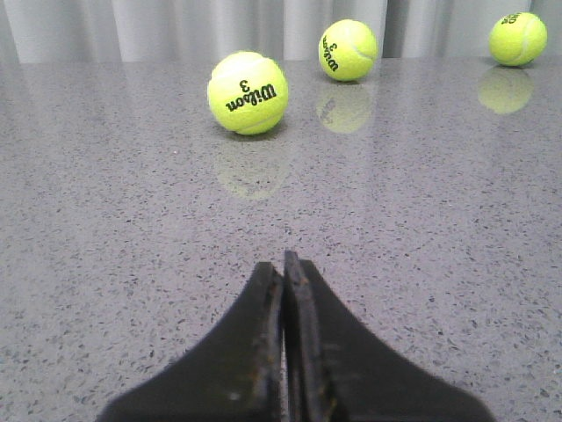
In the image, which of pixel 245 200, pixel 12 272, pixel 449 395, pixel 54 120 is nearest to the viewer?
pixel 449 395

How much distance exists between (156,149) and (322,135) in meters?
0.139

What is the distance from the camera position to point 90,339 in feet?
0.595

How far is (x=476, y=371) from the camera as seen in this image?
16.5 cm

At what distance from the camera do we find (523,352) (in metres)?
0.173

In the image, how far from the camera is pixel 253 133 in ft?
1.201

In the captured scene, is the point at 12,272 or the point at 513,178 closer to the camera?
the point at 12,272

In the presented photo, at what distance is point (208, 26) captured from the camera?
0.605m

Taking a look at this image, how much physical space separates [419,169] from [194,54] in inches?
16.95

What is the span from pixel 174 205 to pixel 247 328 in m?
0.201

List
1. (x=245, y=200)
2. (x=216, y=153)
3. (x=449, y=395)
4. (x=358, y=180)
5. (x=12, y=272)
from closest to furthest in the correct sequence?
(x=449, y=395) → (x=12, y=272) → (x=245, y=200) → (x=358, y=180) → (x=216, y=153)

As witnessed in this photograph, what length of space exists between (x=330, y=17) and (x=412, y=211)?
443 mm

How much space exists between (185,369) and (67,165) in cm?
30.1

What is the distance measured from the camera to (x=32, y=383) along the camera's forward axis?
163 millimetres

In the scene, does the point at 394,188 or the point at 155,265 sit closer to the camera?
the point at 155,265

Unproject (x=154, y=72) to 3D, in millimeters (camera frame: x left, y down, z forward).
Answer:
(167, -157, 571)

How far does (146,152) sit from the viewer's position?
34.6 cm

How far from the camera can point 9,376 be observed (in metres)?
0.166

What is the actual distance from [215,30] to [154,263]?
0.462m

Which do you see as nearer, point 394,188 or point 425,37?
point 394,188

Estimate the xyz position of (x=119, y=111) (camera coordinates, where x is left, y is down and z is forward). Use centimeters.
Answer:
(16.4, -8.1, 43.8)

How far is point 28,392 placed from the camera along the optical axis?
0.160m

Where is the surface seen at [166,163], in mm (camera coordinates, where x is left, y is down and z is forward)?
(88, -22, 329)
